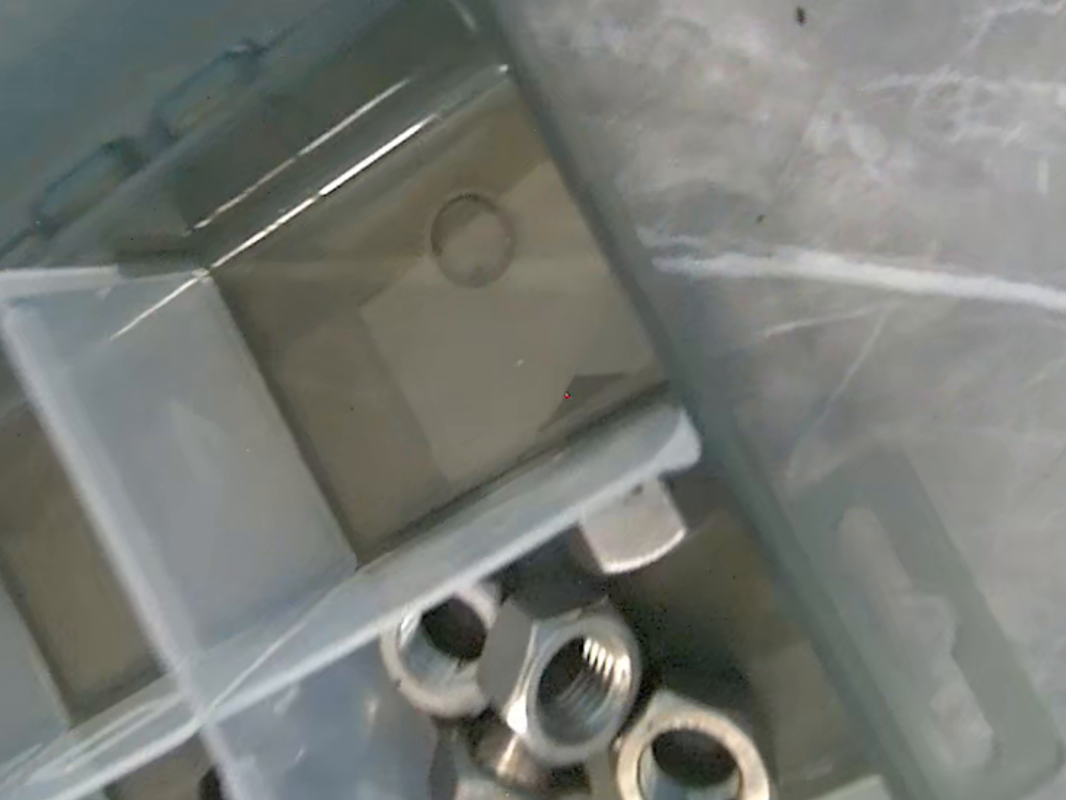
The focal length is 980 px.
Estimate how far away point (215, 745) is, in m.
0.128
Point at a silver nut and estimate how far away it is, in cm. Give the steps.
Pixel: (557, 674)
Edge pixels: (480, 682), (638, 685)
Size in pixels = sqrt((638 - 480)**2 + (685 - 682)**2) = 158 px
Real size ~ 2.6 cm
Depth = focal length * real size / size in pixels = 980 * 2.6 / 158 = 16.1 cm
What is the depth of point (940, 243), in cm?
15.3
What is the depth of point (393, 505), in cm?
17.9
